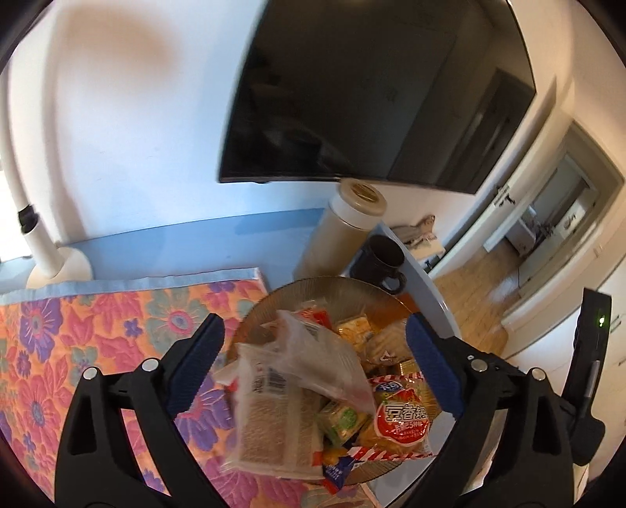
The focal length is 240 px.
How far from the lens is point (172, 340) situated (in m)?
0.27

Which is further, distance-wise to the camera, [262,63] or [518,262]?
[518,262]

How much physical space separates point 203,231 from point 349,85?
0.35m

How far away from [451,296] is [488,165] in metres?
1.48

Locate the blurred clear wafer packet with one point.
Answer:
[273,407]

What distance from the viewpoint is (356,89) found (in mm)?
256

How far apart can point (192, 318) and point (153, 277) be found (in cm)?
9.3

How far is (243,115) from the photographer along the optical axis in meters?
0.22

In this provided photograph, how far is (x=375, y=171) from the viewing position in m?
0.41

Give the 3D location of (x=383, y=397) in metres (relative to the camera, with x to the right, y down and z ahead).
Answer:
(0.073, 0.153, 0.210)

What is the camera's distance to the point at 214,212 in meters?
0.44

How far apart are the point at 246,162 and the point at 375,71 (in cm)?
20.5

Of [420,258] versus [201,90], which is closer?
[201,90]

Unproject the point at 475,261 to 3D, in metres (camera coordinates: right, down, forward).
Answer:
(1.994, 0.135, 2.466)

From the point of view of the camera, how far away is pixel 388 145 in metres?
0.37

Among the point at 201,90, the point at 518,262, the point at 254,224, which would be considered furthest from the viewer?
the point at 518,262

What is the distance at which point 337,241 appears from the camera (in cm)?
31.7

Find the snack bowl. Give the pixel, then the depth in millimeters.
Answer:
(332,283), 334 millimeters

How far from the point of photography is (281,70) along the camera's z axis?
0.656 feet
